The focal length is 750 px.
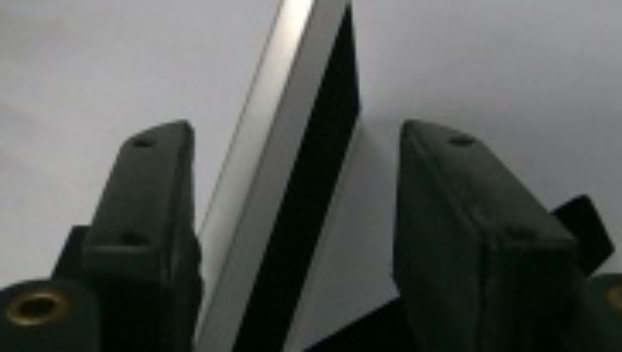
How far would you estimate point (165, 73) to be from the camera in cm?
31.8

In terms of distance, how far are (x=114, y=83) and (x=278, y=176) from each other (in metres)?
0.21

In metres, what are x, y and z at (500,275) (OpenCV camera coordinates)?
(0.018, 0.009, 0.074)

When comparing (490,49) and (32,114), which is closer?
(490,49)

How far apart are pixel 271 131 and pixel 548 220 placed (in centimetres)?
5.5

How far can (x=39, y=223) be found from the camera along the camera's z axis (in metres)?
0.32

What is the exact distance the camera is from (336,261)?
0.909 ft

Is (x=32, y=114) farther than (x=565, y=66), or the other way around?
(x=32, y=114)

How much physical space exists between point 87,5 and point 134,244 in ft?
0.96

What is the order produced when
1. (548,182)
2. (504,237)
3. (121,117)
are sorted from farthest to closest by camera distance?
(121,117)
(548,182)
(504,237)

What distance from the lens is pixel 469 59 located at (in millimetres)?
278

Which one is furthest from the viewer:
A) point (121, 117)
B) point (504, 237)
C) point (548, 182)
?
point (121, 117)

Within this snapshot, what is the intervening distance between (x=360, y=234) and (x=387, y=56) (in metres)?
0.07

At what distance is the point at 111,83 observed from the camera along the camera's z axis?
12.81 inches

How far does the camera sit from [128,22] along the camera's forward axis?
33.0cm

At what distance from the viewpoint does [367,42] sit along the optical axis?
292 mm

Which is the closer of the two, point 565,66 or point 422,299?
point 422,299

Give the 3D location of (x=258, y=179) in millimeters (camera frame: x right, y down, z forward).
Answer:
(-9, 0, 118)

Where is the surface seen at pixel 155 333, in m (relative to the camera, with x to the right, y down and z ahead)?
(-0.016, 0.016, 0.074)

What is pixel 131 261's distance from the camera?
0.237 ft

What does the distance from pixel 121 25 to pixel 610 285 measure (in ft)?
0.96

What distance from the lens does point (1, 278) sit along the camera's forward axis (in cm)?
32.1
